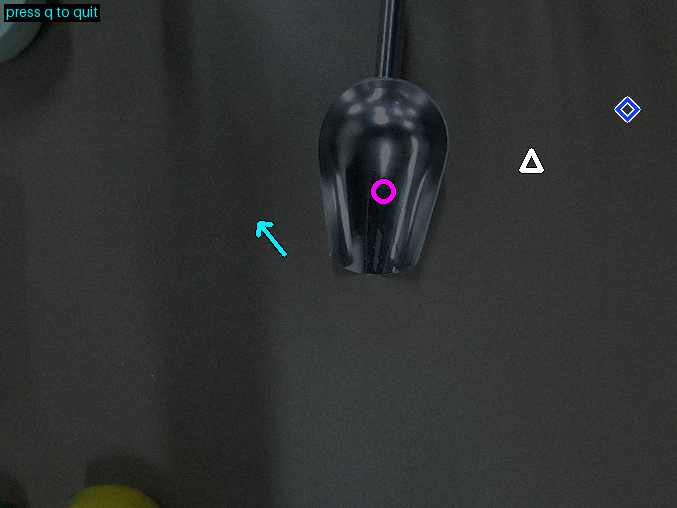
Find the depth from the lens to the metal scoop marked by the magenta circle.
That's 36.9 centimetres.

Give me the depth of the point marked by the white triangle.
Approximately 39.2 centimetres.

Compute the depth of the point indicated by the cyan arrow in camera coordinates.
39.7 centimetres or so.

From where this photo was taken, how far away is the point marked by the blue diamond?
Roughly 39.1 centimetres.

